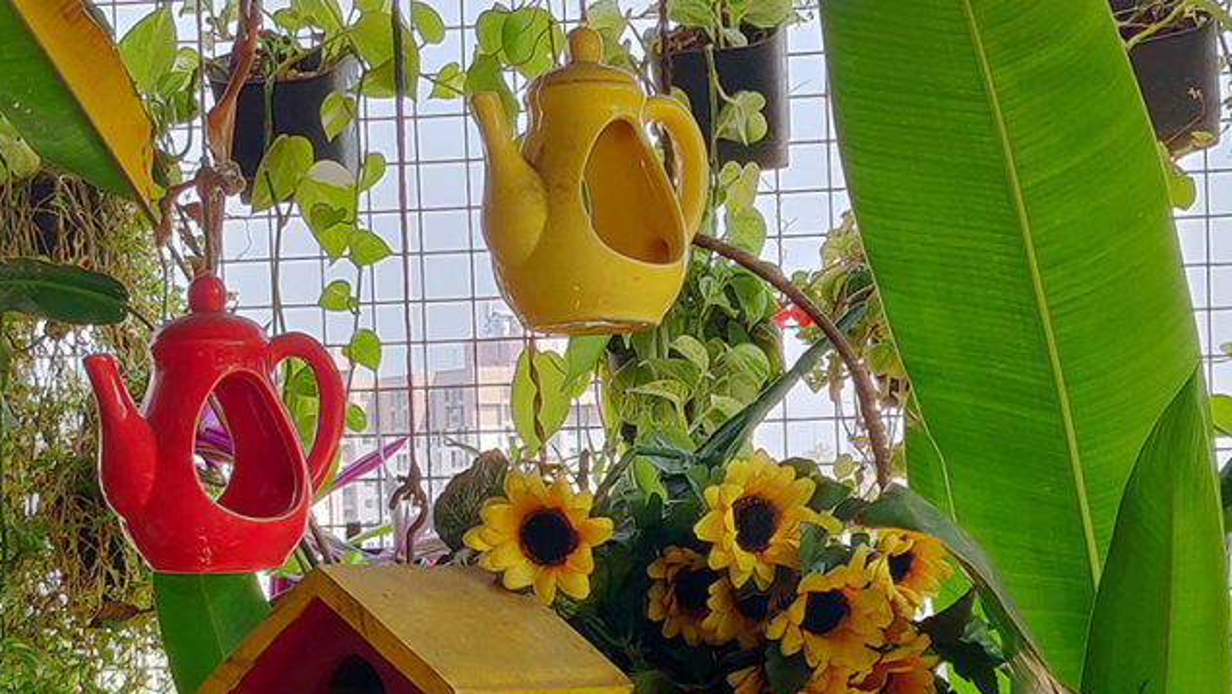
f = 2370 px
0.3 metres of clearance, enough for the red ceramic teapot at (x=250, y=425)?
yep
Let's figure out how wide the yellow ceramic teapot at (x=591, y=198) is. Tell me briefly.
I'd say 0.13 metres.
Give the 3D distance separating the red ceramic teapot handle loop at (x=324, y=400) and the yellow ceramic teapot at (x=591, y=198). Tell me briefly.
~0.21 metres
